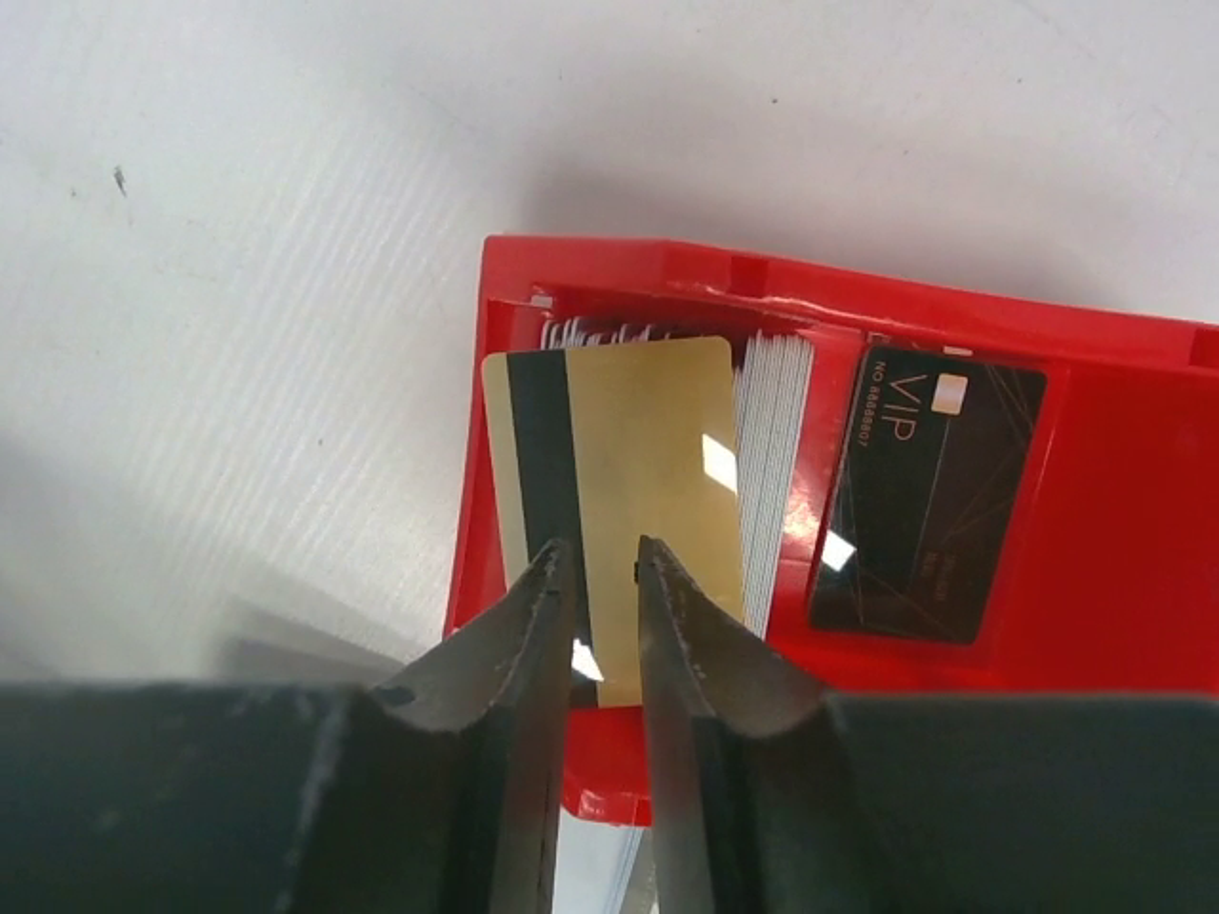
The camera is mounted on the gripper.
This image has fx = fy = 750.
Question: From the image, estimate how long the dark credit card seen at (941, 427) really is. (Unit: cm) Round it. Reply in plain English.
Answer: In real life, the dark credit card seen at (941, 427) is about 9 cm long.

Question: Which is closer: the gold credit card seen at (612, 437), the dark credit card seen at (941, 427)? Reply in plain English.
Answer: Comparing how far the gold credit card seen at (612, 437) and the dark credit card seen at (941, 427) are from the camera, the nearer is the gold credit card.

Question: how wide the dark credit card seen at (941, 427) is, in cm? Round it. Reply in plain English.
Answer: The dark credit card seen at (941, 427) is roughly 5 cm across.

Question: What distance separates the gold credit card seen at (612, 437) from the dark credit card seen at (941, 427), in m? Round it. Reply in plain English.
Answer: The estimated distance from the dark credit card seen at (941, 427) to the gold credit card seen at (612, 437) is 0.11 m.

